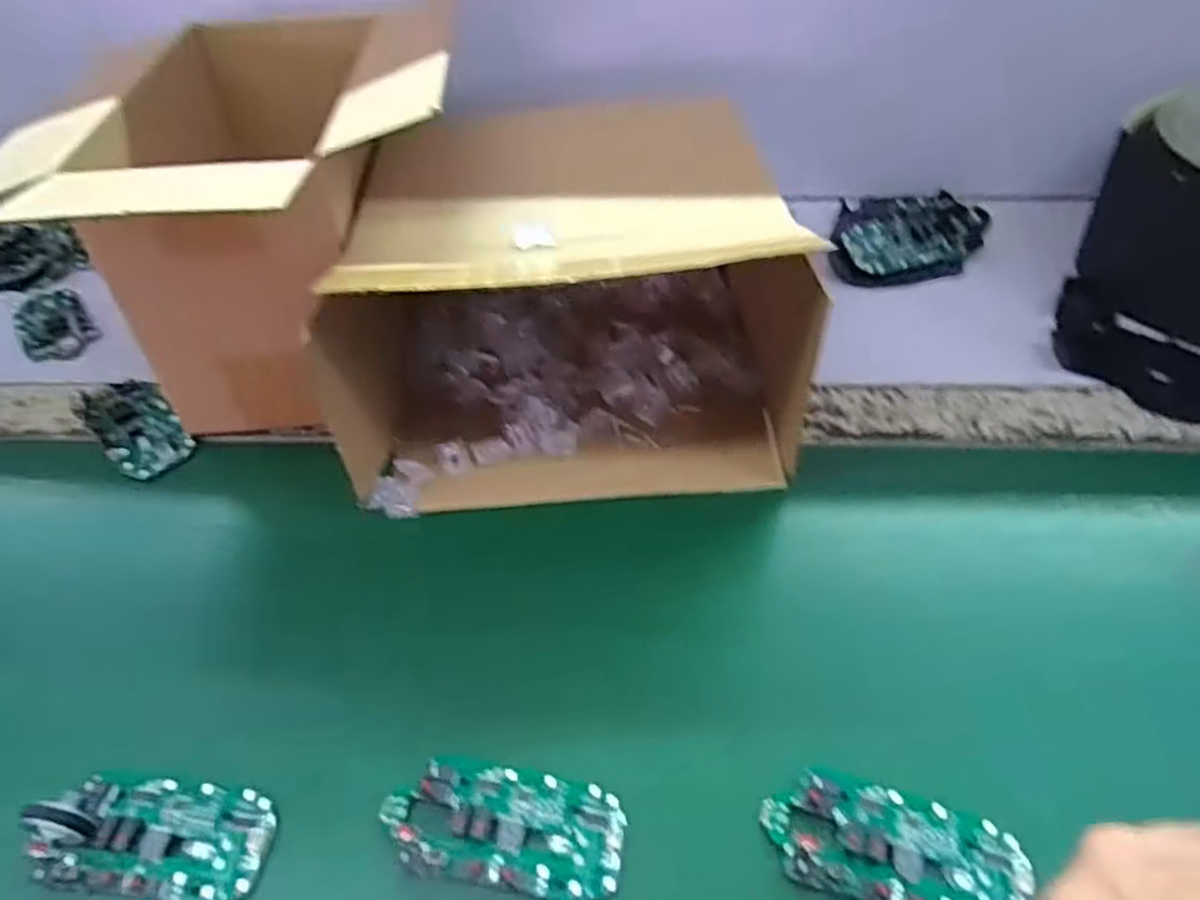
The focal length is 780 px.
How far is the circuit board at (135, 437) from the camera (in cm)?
49.0
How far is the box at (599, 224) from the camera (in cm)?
46.3
